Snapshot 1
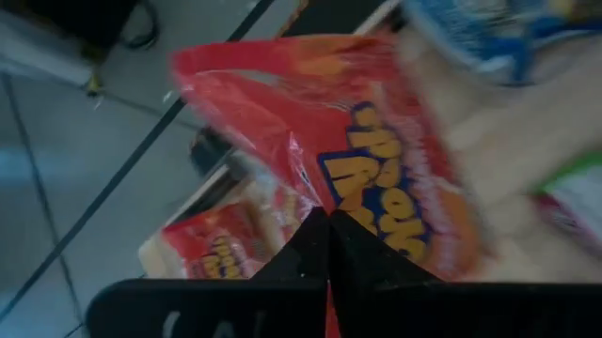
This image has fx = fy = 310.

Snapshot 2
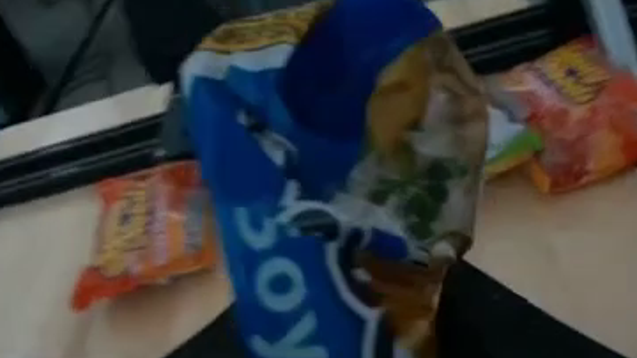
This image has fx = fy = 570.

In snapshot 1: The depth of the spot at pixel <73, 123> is 203.9cm.
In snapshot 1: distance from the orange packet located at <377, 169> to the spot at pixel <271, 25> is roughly 146.3cm
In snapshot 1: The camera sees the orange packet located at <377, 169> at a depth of 11.6cm.
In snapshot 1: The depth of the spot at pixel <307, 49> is 13.1cm.
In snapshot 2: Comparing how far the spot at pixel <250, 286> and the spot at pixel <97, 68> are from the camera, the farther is the spot at pixel <97, 68>.
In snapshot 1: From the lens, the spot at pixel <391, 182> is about 11.7cm away.
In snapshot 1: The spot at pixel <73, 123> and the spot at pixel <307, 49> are 247.6cm apart.
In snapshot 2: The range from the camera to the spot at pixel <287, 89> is 8.1cm.
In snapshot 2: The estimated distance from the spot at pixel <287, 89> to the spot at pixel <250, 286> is 2.9cm.
